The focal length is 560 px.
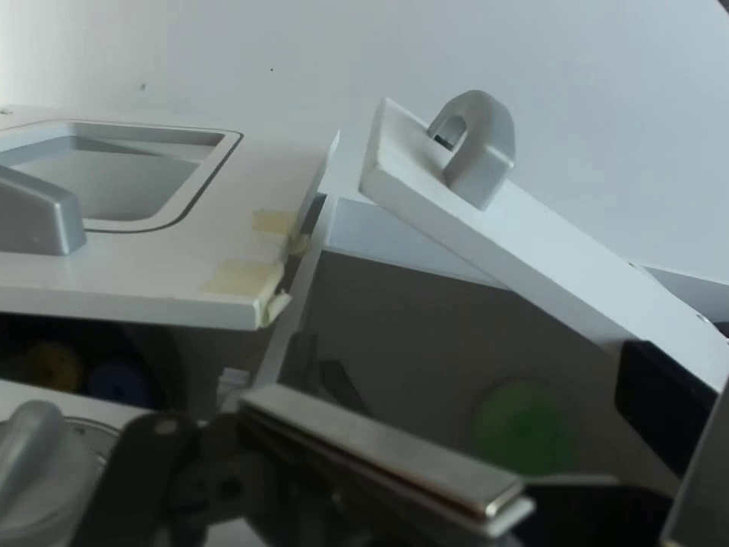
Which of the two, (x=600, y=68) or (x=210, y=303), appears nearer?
(x=210, y=303)

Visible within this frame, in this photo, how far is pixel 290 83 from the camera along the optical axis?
0.47m

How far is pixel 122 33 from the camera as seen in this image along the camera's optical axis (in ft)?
1.51

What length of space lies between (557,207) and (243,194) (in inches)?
13.30

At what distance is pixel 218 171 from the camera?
282mm

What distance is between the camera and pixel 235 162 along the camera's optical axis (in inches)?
11.70

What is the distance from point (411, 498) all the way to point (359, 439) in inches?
0.57

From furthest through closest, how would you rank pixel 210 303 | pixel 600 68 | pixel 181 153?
pixel 600 68, pixel 181 153, pixel 210 303

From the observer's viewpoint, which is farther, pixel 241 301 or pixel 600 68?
pixel 600 68

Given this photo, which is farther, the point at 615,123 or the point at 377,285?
the point at 615,123

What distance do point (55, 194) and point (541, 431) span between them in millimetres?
296

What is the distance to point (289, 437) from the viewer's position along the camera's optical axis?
0.324ft

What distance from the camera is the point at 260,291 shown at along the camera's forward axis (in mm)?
162

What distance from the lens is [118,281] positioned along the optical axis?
16.2 cm

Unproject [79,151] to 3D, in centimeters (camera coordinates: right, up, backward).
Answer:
(-19.2, 8.2, -37.6)

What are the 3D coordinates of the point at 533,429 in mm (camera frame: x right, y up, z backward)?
(105, -97, -346)

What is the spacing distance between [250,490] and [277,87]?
419 mm

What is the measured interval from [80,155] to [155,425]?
13.11 inches

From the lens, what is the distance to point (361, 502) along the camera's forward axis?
0.09 m

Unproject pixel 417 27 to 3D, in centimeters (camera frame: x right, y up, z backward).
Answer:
(4.2, 19.6, -44.6)

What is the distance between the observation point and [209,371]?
0.32 meters

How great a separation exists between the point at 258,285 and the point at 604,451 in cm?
29.4

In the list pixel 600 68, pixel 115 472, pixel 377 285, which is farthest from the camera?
pixel 600 68
